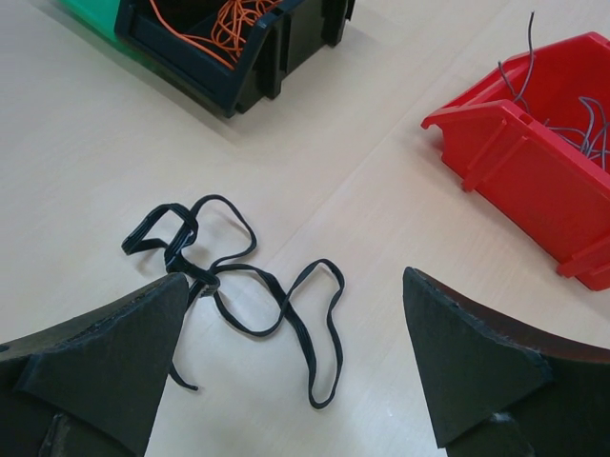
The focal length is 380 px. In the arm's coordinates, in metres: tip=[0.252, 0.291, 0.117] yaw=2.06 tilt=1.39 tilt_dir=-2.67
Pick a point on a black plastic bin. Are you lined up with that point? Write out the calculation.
Black plastic bin: pixel (297, 28)
Going straight down, the gripper lands at: (287, 338)
Offset right in the image ~ 0.002 m
Offset up in the image ~ 0.211 m
Image right, in the arm's axes = (cos(yaw), sin(yaw)) = (cos(2.06), sin(2.06)) = (-0.470, 0.883)
Image up, in the arm's axes = (-sin(yaw), cos(yaw)) = (-0.883, -0.470)
Move = offset right * image right + offset up * image up = 0.002 * (-0.470, 0.883) + 0.211 * (-0.883, -0.470) = (-0.187, -0.097) m
New position = tip + move = (0.252, 0.291) + (-0.187, -0.097) = (0.065, 0.194) m
Distance to move = sqrt((-0.187)**2 + (-0.097)**2) = 0.211 m
Lined up (within 0.02 m)? 0.211 >= 0.02, so no
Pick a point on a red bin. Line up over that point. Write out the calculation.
Red bin: pixel (509, 157)
Going straight down, the gripper lands at: (287, 338)
Offset right in the image ~ 0.137 m
Offset up in the image ~ 0.099 m
Image right, in the arm's axes = (cos(yaw), sin(yaw)) = (cos(2.06), sin(2.06)) = (-0.470, 0.883)
Image up, in the arm's axes = (-sin(yaw), cos(yaw)) = (-0.883, -0.470)
Move = offset right * image right + offset up * image up = 0.137 * (-0.470, 0.883) + 0.099 * (-0.883, -0.470) = (-0.152, 0.074) m
New position = tip + move = (0.252, 0.291) + (-0.152, 0.074) = (0.100, 0.365) m
Distance to move = sqrt((-0.152)**2 + 0.074**2) = 0.169 m
Lined up before moving (within 0.02 m)? 0.169 >= 0.02, so no
